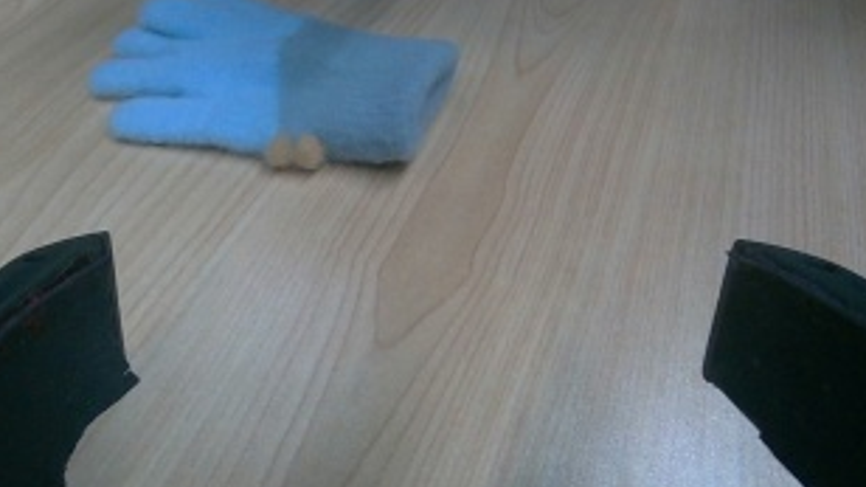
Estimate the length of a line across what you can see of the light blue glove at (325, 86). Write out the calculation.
Physical size: about 12.4 cm
Edges: (115, 51), (440, 105)
Size in pixels = sqrt((440 - 115)^2 + (105 - 51)^2) = 329 px
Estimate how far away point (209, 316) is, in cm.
15.7
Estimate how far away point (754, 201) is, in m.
0.180
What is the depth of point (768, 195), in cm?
18.1
